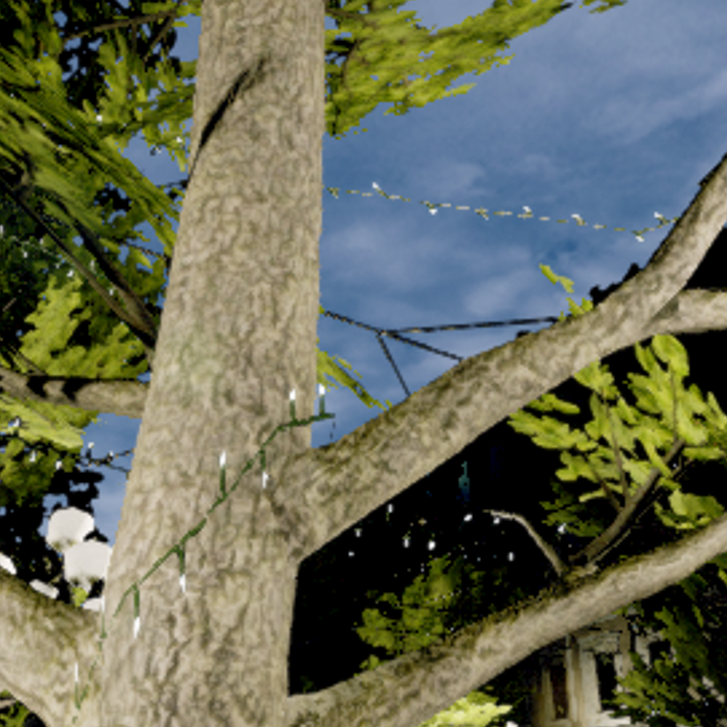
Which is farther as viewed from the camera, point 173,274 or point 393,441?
point 173,274

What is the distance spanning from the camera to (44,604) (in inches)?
50.2

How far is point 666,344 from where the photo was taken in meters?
3.09

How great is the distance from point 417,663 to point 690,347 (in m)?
14.0

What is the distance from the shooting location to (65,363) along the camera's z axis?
6621 mm

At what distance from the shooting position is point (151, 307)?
8810 mm

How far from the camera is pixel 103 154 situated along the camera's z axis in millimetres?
3039

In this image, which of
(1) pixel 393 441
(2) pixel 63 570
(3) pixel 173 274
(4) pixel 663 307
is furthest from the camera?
(2) pixel 63 570

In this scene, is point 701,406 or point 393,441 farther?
point 701,406

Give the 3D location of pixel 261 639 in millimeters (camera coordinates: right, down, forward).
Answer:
(-152, 413, 1220)

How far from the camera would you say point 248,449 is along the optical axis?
4.49 ft

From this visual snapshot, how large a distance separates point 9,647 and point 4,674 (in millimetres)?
50

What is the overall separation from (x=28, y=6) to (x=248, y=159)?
3.42 m

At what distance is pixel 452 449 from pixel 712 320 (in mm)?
550

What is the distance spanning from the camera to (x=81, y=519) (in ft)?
14.7

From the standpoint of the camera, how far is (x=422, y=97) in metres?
4.91

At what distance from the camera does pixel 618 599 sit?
1.62m

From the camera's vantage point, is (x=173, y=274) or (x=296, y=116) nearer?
(x=173, y=274)

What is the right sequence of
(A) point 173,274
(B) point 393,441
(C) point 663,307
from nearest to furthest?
1. (B) point 393,441
2. (C) point 663,307
3. (A) point 173,274

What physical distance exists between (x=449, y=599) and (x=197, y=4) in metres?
16.5

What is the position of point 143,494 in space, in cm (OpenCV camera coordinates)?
(-34, 21, 133)

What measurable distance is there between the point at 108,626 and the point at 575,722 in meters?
20.6

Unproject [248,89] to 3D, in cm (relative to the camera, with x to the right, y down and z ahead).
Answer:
(-22, -49, 178)
